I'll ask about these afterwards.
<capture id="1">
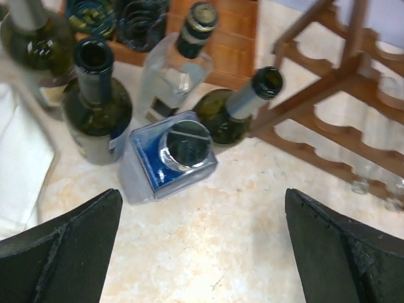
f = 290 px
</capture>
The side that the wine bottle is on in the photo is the left.
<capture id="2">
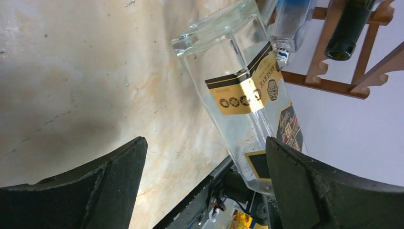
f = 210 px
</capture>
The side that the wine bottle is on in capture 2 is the right.
